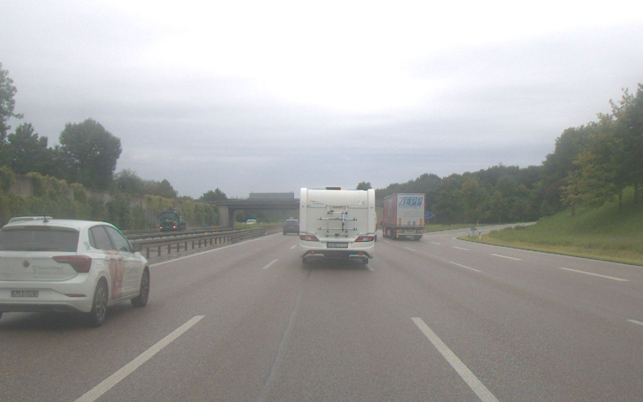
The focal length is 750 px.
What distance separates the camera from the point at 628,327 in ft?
36.1

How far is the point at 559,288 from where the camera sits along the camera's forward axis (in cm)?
1756

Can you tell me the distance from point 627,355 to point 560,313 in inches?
162

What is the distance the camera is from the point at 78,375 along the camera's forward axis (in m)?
7.35

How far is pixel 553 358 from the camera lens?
857 cm

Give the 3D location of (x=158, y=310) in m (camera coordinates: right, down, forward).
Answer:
(-2.75, 1.76, 12.74)

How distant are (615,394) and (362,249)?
53.7 feet

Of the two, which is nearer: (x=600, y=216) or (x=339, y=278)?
(x=339, y=278)

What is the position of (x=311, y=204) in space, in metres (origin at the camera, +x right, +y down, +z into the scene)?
(-0.31, 0.10, 23.09)

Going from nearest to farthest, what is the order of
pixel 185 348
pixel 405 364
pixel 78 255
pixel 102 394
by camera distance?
1. pixel 102 394
2. pixel 405 364
3. pixel 185 348
4. pixel 78 255

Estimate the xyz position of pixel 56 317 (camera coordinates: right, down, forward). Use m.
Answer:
(-3.11, 1.31, 8.91)

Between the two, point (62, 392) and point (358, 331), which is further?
point (358, 331)

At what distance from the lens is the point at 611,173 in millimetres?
64000

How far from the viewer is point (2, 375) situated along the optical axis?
294 inches

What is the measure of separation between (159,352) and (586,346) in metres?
5.27

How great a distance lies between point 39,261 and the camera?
8745mm

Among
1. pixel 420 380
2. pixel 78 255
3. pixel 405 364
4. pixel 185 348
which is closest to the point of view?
pixel 420 380

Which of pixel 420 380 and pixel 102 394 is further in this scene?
pixel 420 380

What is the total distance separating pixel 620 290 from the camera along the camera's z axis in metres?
17.1

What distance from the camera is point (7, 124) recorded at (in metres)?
75.9

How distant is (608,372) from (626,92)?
67.2 metres

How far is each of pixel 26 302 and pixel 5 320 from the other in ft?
0.93

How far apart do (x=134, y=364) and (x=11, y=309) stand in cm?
158
